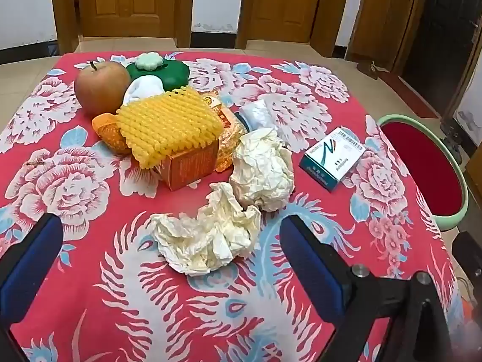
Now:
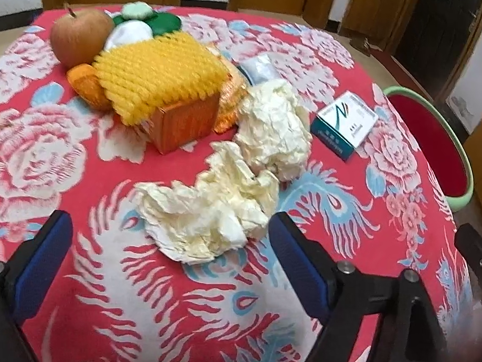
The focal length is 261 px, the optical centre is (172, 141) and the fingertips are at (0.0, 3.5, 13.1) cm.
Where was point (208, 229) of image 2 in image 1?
[205, 249]
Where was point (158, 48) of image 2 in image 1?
[168, 103]
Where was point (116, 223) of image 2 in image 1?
[135, 245]
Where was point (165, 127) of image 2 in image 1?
[173, 170]
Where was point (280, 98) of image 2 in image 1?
[266, 144]
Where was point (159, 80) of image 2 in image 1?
[168, 133]
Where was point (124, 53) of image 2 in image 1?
[139, 108]
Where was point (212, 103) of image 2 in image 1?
[212, 150]
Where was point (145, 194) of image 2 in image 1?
[158, 222]
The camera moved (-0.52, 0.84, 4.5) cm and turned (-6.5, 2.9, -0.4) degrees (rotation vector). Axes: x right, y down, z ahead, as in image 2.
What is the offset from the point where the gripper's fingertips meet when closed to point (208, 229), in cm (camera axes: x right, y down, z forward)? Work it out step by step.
In image 1: (205, 249)
Lens distortion: small
Without the rotation = (205, 249) rotated by (6.5, -2.9, 0.4) degrees = (190, 215)
Disparity in x = 190 − 208 = -18 px
Pixels from centre = 190 − 172 = 18 px
Depth = (focal length × move right − pixels from centre × move ahead) ÷ disparity = (261 × (-0.52) − 18 × 4.5) ÷ (-18) = (-135.72 − 81) ÷ (-18) = -216.72 ÷ (-18) = 12.0 cm
Right of the camera ≈ 1.7 cm
Down from the camera ≈ 4.3 cm
From the fingertips = (right, down, depth) − fingertips = (1.7, 4.3, 12.0) − (0.0, 3.5, 13.1) = (1.7, 0.8, -1.1) cm
Between the fingers? yes
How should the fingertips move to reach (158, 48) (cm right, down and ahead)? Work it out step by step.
In image 1: (168, 103)
Lens distortion: too large to triangulate
Estimated depth ≈ 18.9 cm
Right of the camera ≈ -1.1 cm
Down from the camera ≈ -7.0 cm
From the fingertips = (right, down, depth) − fingertips = (-1.1, -7.0, 18.9) − (0.0, 3.5, 13.1) = (-1.1, -10.5, 5.8) cm
Between the fingers? no
